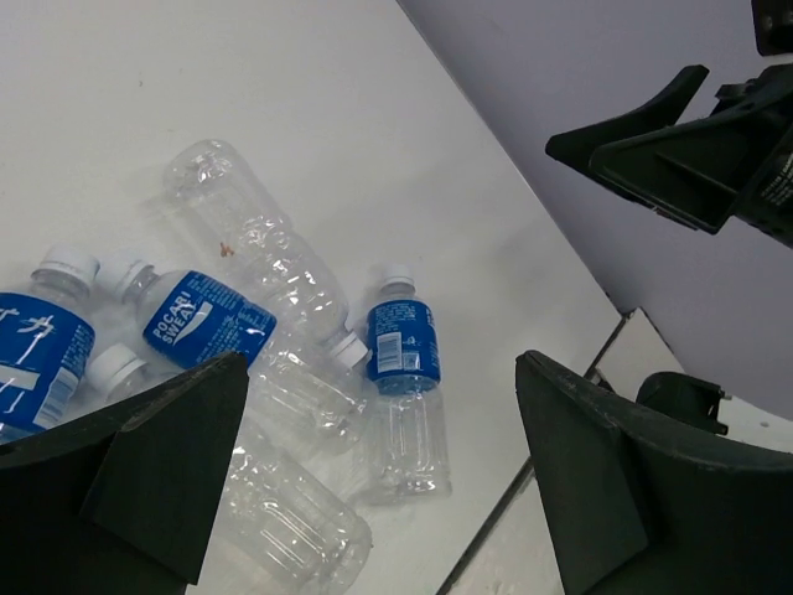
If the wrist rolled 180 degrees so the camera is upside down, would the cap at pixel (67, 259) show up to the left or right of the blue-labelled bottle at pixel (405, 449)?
Right
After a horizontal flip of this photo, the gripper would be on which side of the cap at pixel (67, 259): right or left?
Left
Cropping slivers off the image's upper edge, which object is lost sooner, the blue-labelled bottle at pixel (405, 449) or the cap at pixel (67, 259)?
The cap
